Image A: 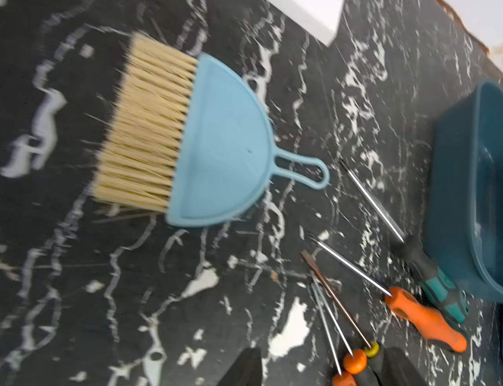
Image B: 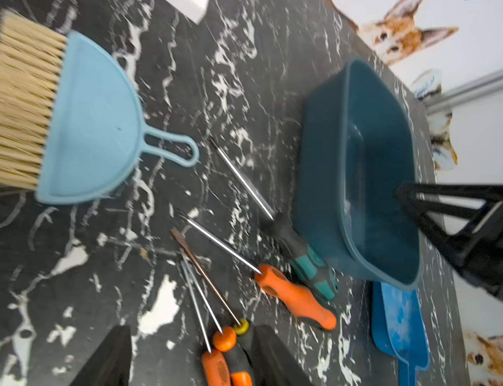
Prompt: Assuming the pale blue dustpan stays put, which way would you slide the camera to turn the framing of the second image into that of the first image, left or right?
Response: left

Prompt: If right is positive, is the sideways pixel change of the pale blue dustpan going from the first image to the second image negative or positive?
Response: negative

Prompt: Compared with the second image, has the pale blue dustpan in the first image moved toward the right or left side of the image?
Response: right

